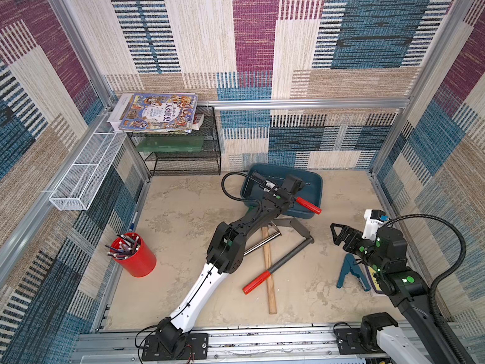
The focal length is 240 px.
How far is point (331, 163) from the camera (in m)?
1.251
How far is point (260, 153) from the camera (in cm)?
119.3
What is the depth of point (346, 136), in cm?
112.1
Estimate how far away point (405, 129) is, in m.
1.027
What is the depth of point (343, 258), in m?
0.930
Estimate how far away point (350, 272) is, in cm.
89.6
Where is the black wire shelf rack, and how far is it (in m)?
(203, 162), 1.216 m
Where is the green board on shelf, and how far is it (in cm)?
(149, 143), 101.2 cm
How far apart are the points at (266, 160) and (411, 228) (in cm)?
71.7
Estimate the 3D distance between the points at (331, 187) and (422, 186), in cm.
37.9
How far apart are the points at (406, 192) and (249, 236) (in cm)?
76.8
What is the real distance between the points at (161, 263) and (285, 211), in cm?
52.5
